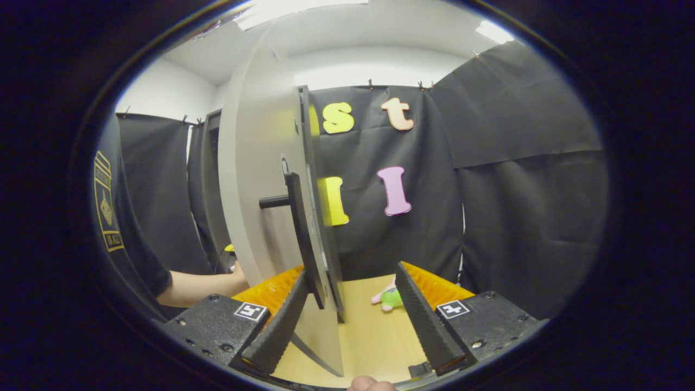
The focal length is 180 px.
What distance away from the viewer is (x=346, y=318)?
1.850 feet

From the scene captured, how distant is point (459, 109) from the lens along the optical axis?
778 millimetres

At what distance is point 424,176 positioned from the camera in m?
1.032

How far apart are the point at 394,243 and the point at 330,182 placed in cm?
58.0

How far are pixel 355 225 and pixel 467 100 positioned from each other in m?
1.114

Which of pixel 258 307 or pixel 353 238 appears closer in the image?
pixel 258 307

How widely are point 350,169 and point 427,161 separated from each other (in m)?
0.504

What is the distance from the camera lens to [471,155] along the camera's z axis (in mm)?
800

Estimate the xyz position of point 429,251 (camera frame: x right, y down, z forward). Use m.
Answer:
(0.516, 0.376, 1.005)

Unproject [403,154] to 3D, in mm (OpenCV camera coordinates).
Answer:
(342, -328, 1044)

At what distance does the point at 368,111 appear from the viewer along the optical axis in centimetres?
108.2

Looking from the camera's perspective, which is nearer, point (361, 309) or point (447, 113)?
point (361, 309)

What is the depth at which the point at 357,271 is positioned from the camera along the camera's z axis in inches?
41.24

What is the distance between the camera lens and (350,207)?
106.4 cm

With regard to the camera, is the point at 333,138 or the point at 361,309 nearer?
the point at 361,309

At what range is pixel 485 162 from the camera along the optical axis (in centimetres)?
70.8

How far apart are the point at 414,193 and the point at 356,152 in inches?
18.52

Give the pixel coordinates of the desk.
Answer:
(369, 337)
